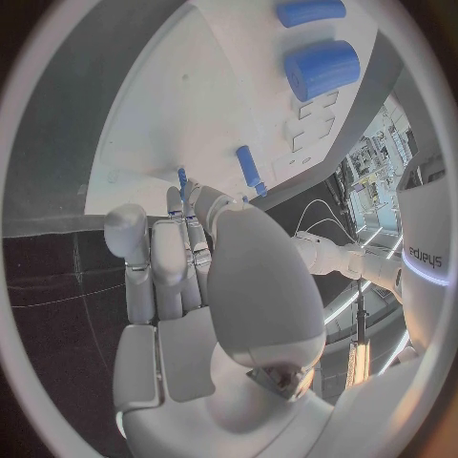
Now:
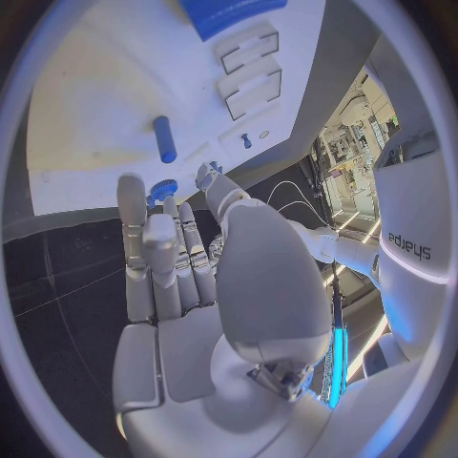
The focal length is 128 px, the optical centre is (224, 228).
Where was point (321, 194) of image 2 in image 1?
[347, 210]
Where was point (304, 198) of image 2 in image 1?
[334, 216]
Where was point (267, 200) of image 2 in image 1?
[298, 217]
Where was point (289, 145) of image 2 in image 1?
[321, 166]
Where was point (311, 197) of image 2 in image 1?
[338, 214]
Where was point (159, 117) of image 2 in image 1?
[243, 146]
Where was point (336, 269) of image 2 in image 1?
[361, 286]
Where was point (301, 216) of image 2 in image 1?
[331, 233]
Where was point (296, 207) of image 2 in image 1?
[326, 224]
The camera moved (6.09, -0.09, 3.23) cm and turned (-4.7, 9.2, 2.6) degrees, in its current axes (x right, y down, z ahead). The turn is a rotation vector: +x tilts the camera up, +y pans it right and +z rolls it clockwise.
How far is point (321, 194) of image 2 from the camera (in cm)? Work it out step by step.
In image 1: (347, 210)
Lens distortion: too large to triangulate
Depth ≈ 63.4 cm
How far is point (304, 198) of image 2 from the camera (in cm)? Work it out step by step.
In image 1: (334, 216)
Lens distortion: too large to triangulate
Depth ≈ 66.4 cm
